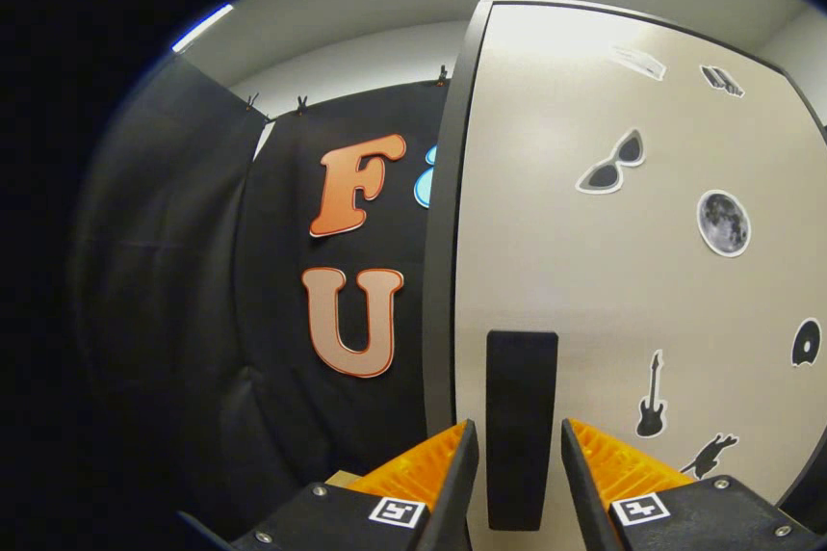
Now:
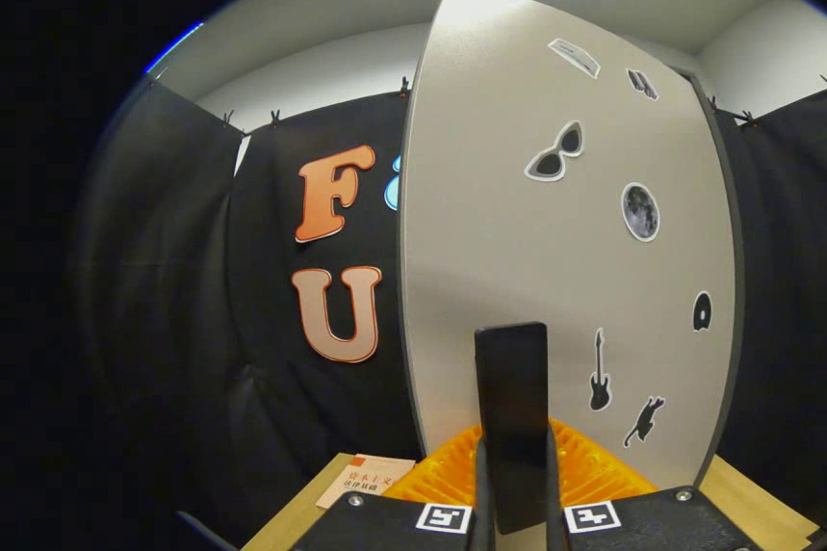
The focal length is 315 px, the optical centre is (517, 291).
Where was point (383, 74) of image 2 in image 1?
[421, 63]
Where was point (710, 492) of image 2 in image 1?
hidden
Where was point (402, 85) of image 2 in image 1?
[441, 74]
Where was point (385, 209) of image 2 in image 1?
[414, 206]
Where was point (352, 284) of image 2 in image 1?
[369, 289]
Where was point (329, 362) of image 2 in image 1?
[337, 374]
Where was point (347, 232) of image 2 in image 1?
[367, 229]
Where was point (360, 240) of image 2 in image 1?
[382, 239]
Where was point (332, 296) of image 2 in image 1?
[345, 300]
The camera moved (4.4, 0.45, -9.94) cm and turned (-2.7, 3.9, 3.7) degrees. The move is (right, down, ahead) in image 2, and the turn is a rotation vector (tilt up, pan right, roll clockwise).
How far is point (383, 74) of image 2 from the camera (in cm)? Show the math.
Same point in image 1: (421, 63)
Lens distortion: too large to triangulate
Estimated depth ≈ 79.2 cm
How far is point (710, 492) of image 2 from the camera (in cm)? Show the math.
Same point in image 1: hidden, so can't triangulate
Estimated depth ≈ 47.9 cm
